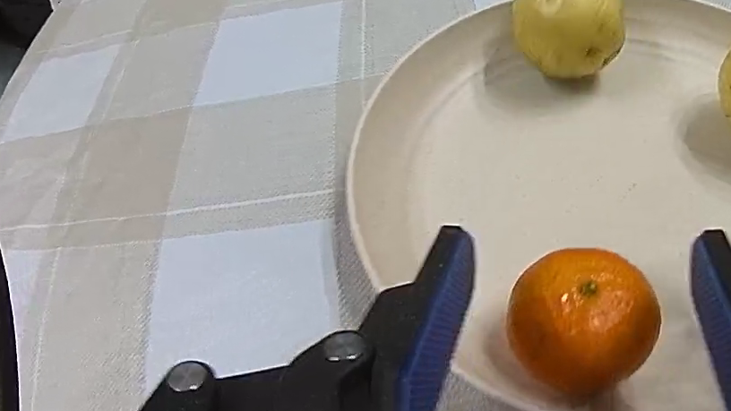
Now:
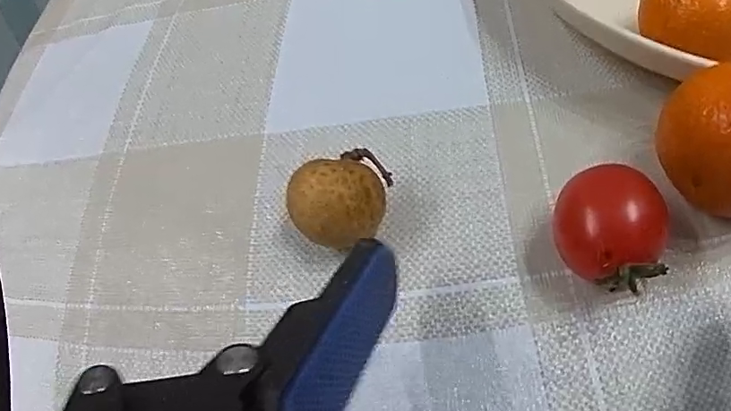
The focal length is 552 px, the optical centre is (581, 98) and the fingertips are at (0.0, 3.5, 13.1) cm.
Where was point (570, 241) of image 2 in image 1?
out of view
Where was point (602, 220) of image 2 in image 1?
out of view
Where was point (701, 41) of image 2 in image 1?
[573, 380]
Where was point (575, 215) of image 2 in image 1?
out of view
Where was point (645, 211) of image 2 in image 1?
out of view
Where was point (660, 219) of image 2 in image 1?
out of view
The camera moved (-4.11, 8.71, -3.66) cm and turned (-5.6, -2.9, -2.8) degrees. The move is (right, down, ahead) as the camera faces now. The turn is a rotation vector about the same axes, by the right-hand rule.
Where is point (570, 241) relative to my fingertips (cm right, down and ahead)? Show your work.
Same point in image 1: out of view, so can't triangulate
Depth ≈ 14.8 cm
Right of the camera = (x − centre x) × depth / focal length = (570 − 581) × 14.8 / 552 = -0.3 cm
Down from the camera = (y − centre y) × depth / focal length = (241 − 98) × 14.8 / 552 = 3.8 cm
From the fingertips = (right, down, depth) − fingertips = (-0.3, 3.8, 14.8) − (0.0, 3.5, 13.1) = (-0.3, 0.3, 1.7) cm
Between the fingers? no
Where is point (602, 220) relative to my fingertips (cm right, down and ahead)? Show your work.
Same point in image 1: out of view, so can't triangulate
Depth ≈ 14.5 cm
Right of the camera = (x − centre x) × depth / focal length = (602 − 581) × 14.5 / 552 = 0.6 cm
Down from the camera = (y − centre y) × depth / focal length = (220 − 98) × 14.5 / 552 = 3.2 cm
From the fingertips = (right, down, depth) − fingertips = (0.6, 3.2, 14.5) − (0.0, 3.5, 13.1) = (0.6, -0.3, 1.4) cm
Between the fingers? maybe
